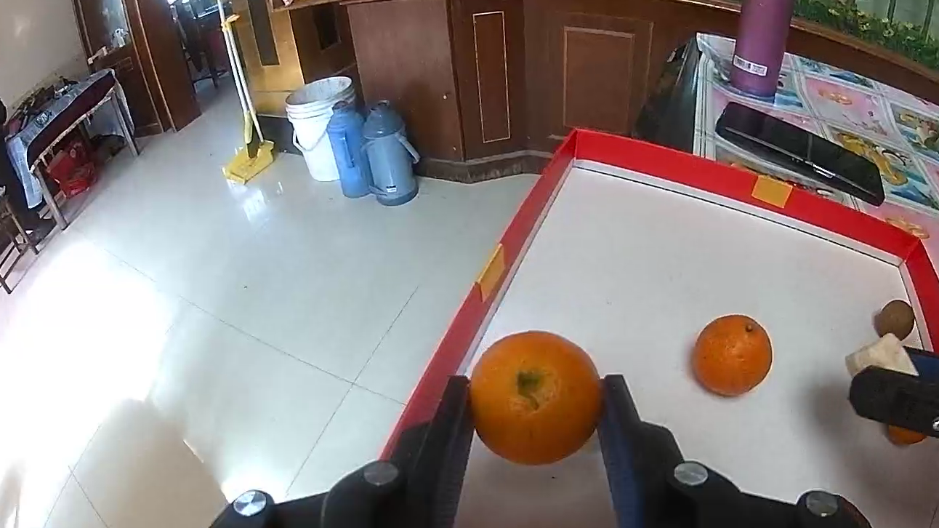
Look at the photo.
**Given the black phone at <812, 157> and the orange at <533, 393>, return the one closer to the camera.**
the orange

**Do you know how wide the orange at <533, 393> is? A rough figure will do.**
3 centimetres

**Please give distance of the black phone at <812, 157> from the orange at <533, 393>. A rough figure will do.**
36 centimetres

